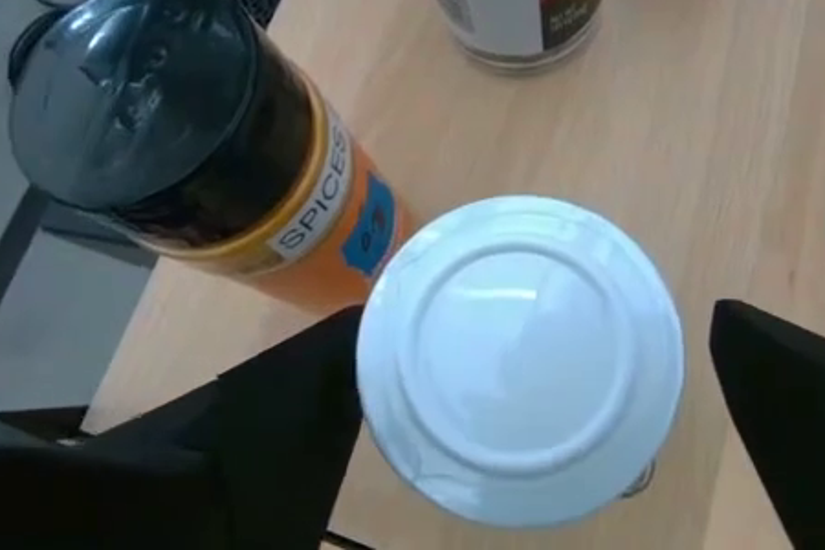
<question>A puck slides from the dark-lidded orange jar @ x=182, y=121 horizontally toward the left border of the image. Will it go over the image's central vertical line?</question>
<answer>no</answer>
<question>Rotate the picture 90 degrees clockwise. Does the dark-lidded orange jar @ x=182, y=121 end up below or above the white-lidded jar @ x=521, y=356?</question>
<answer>above</answer>
